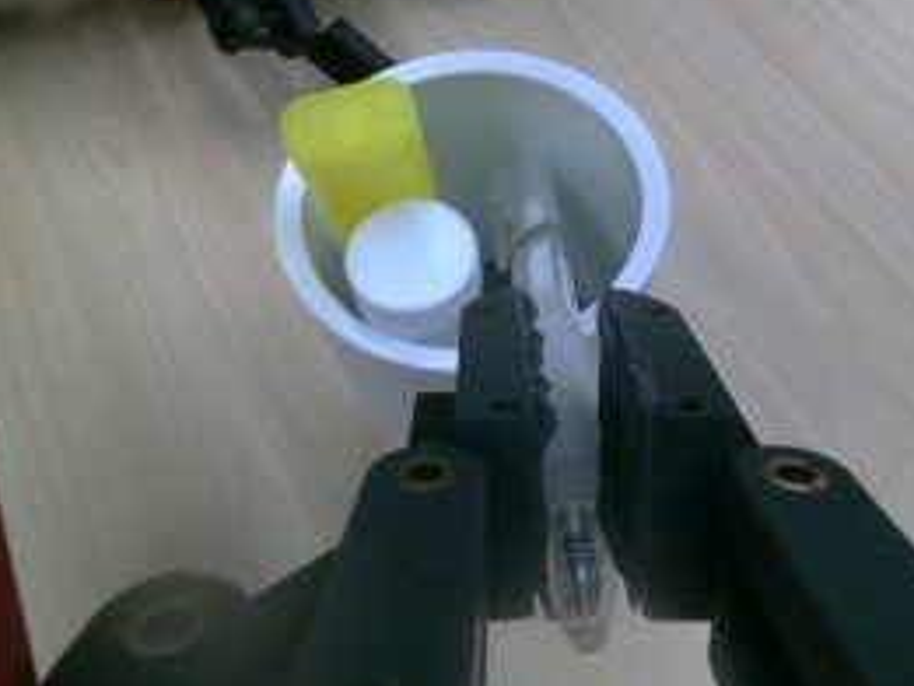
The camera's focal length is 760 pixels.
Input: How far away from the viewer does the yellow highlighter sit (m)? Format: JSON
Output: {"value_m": 0.133}
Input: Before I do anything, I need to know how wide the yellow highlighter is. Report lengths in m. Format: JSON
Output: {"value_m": 0.023}
